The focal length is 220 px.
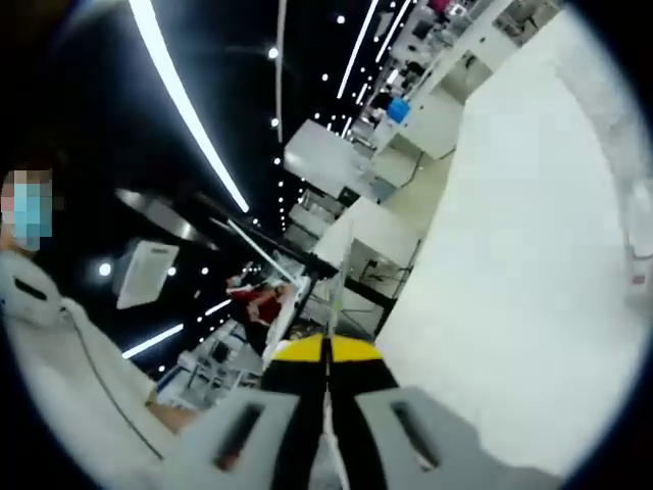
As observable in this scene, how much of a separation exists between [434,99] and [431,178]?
1084 millimetres

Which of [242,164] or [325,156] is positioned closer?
[242,164]

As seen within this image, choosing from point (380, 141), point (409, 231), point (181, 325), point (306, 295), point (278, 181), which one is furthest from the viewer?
point (278, 181)

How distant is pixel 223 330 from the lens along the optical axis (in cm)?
505.6

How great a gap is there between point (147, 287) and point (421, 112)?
13.198 ft

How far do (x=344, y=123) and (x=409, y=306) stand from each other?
5.985 meters

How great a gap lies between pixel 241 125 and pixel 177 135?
125.8 centimetres

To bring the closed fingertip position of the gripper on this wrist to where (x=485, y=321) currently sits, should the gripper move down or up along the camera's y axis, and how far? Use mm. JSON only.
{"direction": "down", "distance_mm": 42}

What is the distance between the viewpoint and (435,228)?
0.452m

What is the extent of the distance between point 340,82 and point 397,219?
4763mm

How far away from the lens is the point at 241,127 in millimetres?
2819

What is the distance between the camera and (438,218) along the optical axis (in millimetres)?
458

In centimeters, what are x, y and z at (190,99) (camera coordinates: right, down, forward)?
(-126.7, -131.5, 132.3)

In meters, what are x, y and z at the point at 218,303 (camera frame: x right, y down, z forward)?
(-2.966, 1.670, 5.103)

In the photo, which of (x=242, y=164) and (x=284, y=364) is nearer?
(x=284, y=364)

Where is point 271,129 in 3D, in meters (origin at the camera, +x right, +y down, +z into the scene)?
(-1.085, -2.193, 3.626)

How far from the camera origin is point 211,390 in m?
3.889

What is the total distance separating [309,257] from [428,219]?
1779mm

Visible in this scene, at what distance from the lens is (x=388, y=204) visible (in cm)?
390.5

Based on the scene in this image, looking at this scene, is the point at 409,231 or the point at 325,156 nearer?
the point at 409,231

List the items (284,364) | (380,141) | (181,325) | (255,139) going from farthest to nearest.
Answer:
(181,325) > (255,139) > (380,141) > (284,364)

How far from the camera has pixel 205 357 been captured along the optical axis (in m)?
4.237

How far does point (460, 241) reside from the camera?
13.22 inches

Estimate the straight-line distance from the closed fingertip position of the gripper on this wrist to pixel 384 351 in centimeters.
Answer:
29.8

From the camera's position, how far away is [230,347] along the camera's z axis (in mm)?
4773

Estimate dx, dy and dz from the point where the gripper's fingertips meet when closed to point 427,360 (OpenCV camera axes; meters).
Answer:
(0.132, 0.116, 0.122)

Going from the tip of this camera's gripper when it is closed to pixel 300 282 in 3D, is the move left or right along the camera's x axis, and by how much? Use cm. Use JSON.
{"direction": "left", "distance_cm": 7.8}
